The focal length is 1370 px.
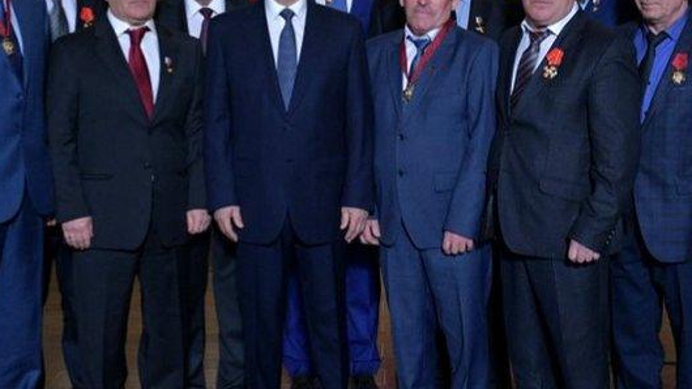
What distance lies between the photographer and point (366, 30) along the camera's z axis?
4.82 m

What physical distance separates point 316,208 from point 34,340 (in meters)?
0.89

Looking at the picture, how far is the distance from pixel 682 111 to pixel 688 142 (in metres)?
0.09

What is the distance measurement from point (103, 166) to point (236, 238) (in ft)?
1.49

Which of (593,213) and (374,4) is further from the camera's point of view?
(374,4)

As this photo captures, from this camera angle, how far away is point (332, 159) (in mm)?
4005

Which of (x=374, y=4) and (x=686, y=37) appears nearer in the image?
(x=686, y=37)

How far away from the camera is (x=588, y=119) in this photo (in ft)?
12.3

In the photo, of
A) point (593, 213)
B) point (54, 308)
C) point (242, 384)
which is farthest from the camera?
point (54, 308)

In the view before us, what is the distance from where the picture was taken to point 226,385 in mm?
4585

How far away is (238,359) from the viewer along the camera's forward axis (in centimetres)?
457

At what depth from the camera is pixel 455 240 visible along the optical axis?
156 inches

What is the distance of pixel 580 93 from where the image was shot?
12.2 ft

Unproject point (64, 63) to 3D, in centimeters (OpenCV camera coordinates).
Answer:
(-79, -37, 383)

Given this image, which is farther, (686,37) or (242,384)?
(242,384)

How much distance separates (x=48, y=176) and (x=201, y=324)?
0.89 meters

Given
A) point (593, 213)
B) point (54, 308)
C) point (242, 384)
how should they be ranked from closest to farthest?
1. point (593, 213)
2. point (242, 384)
3. point (54, 308)

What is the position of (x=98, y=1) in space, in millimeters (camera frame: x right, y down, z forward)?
(-811, -631, 4476)

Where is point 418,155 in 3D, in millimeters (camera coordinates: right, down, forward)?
(211, -112, 4007)

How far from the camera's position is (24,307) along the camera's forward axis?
3799mm

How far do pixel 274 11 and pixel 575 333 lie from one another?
1.27 metres

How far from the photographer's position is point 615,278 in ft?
13.3

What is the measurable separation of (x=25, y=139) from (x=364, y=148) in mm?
975
